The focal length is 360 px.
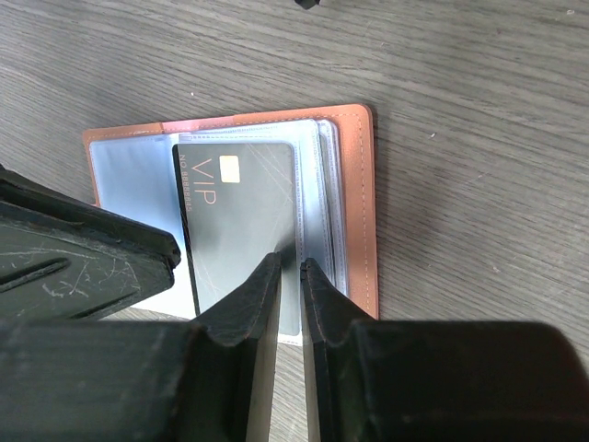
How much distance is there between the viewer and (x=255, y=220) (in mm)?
148

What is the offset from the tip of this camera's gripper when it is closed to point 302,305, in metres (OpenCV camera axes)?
(0.005, 0.017, 0.001)

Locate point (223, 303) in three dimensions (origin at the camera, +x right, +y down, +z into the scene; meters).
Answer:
(-0.019, 0.021, 0.093)

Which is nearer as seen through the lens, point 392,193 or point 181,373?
point 181,373

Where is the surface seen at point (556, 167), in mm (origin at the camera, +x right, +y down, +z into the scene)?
(82, -17, 112)

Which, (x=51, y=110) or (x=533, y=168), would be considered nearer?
(x=533, y=168)

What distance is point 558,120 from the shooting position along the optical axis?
108 millimetres

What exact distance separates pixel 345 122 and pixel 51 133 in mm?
183

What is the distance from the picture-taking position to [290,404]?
7.35 inches

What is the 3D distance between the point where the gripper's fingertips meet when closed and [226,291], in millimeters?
35

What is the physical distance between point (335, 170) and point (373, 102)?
28 millimetres

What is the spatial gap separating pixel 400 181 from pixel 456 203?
0.021 m

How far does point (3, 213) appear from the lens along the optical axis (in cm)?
11.5

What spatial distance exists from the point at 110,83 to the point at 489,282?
19.6 cm

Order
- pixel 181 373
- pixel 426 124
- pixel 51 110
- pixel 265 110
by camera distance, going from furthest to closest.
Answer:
pixel 51 110
pixel 265 110
pixel 426 124
pixel 181 373

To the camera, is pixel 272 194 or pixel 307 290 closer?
pixel 307 290

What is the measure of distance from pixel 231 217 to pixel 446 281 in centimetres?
8.9

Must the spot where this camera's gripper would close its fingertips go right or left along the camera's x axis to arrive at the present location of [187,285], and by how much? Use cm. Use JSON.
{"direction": "left", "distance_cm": 5.2}

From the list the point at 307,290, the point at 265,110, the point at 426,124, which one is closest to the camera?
the point at 307,290

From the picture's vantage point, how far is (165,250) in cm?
15.0

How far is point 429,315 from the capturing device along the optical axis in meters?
0.142

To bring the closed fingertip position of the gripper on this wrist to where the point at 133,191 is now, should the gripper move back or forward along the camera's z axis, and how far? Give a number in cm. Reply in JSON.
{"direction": "forward", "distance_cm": 2.9}

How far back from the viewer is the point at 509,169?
0.117 m

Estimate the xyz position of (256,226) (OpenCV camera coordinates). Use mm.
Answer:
(-16, 2, 149)

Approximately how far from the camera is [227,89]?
155 mm

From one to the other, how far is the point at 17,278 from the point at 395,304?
137 millimetres

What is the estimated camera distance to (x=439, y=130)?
4.85 inches
